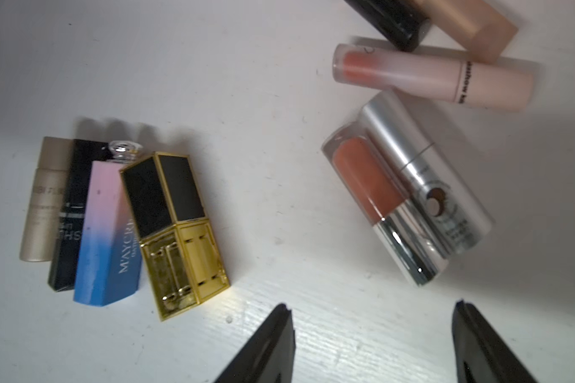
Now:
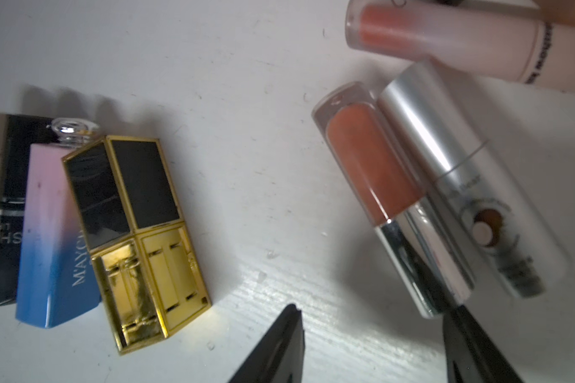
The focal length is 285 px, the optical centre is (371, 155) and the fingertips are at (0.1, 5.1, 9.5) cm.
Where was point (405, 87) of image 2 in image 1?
[374, 107]
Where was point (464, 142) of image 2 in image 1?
[416, 144]
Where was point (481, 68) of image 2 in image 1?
[428, 93]
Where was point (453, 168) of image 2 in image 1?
[410, 161]
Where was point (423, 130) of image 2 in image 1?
[388, 137]
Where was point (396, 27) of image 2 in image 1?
[368, 67]
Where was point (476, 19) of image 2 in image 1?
[421, 60]
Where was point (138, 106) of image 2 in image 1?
[173, 130]
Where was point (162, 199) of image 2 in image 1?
[192, 201]
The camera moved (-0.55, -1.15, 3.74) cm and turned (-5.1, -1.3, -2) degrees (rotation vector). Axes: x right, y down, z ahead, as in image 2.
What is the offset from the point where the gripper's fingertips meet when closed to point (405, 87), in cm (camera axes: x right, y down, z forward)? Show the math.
Same point in image 1: (374, 107)
Lens distortion: small
Without the rotation = (374, 107) rotated by (5.1, 1.3, 2) degrees = (383, 81)
Shift in x = 383 - 405 = -22 px
Pixels from centre = 383 - 371 = 12 px
Depth = (focal length · move right - pixels from centre · move ahead) / shift = (285 · (-0.55) - 12 · 3.74) / (-22) = (-156.75 - 44.88) / (-22) = -201.63 / (-22) = 9.2 cm
Right of the camera = (x - centre x) · depth / focal length = (405 - 371) · 9.2 / 285 = 1.1 cm
Down from the camera = (y - centre y) · depth / focal length = (87 - 155) · 9.2 / 285 = -2.2 cm
Offset = (right, down, depth) - fingertips = (1.1, -2.2, 9.2) - (0.1, 5.1, 9.5) = (1.0, -7.3, -0.3) cm
Between the fingers? no
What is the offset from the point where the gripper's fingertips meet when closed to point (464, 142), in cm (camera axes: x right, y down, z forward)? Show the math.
Same point in image 1: (416, 144)
Lens distortion: small
Without the rotation = (416, 144) rotated by (5.1, 1.3, 2) degrees = (424, 120)
Shift in x = 424 - 464 = -40 px
Pixels from centre = 424 - 371 = 53 px
Depth = (focal length · move right - pixels from centre · move ahead) / shift = (285 · (-0.55) - 53 · 3.74) / (-40) = (-156.75 - 198.22) / (-40) = -354.97 / (-40) = 8.9 cm
Right of the camera = (x - centre x) · depth / focal length = (464 - 371) · 8.9 / 285 = 2.9 cm
Down from the camera = (y - centre y) · depth / focal length = (142 - 155) · 8.9 / 285 = -0.4 cm
Offset = (right, down, depth) - fingertips = (2.9, -0.4, 8.9) - (0.1, 5.1, 9.5) = (2.8, -5.5, -0.6) cm
Between the fingers? no
